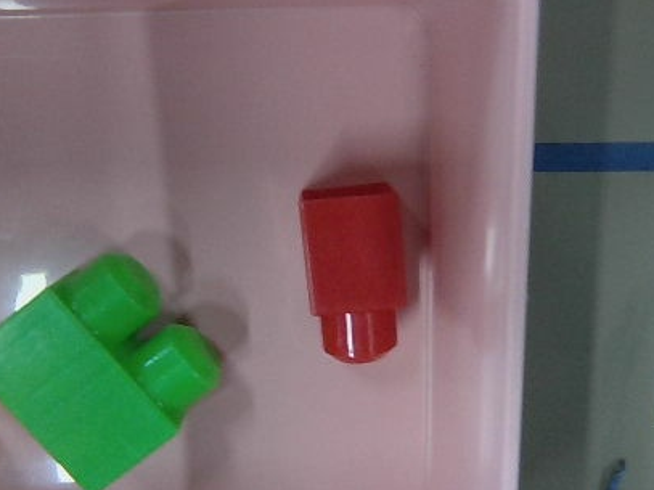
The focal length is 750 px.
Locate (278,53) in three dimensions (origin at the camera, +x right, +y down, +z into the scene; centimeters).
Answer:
(-1.6, -6.4, 25.6)

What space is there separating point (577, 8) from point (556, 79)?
24 mm

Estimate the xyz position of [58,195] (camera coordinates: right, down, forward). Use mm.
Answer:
(-93, -17, 266)

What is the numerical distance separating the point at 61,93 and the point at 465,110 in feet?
0.452

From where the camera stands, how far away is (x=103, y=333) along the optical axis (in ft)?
0.800

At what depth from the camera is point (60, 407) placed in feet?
0.799

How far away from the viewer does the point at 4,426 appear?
0.282 m

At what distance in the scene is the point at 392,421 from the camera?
279 mm

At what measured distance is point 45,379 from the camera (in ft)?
0.794

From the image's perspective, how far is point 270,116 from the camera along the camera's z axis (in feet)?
0.852

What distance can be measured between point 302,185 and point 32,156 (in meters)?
0.093

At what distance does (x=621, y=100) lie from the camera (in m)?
0.258

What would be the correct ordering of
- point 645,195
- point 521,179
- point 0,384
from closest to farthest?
point 521,179, point 0,384, point 645,195

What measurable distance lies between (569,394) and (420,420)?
0.190 ft

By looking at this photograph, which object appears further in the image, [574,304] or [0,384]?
[574,304]

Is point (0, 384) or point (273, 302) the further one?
point (273, 302)

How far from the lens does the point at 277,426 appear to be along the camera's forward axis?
0.281 metres

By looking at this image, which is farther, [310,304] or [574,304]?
[574,304]

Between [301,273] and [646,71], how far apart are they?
0.456 feet

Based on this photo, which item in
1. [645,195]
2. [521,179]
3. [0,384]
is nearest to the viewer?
[521,179]

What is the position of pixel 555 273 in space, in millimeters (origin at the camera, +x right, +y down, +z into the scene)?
(83, 11, 270)

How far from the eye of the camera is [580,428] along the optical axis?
0.922ft
